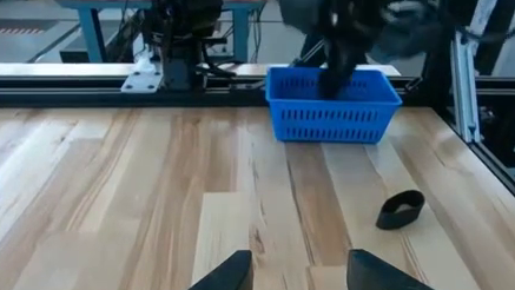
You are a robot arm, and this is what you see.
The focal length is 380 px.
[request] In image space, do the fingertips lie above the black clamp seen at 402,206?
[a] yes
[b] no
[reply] [b] no
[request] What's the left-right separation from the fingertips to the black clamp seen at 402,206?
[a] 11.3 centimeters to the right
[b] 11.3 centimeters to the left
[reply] [a] 11.3 centimeters to the right
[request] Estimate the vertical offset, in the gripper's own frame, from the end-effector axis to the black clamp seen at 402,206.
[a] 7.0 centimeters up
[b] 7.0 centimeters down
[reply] [b] 7.0 centimeters down
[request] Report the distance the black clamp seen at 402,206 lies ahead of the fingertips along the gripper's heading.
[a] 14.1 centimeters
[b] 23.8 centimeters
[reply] [b] 23.8 centimeters
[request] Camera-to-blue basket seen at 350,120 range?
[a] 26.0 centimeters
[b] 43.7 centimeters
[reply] [b] 43.7 centimeters
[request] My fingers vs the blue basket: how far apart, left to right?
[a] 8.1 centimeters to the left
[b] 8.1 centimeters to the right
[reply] [b] 8.1 centimeters to the right
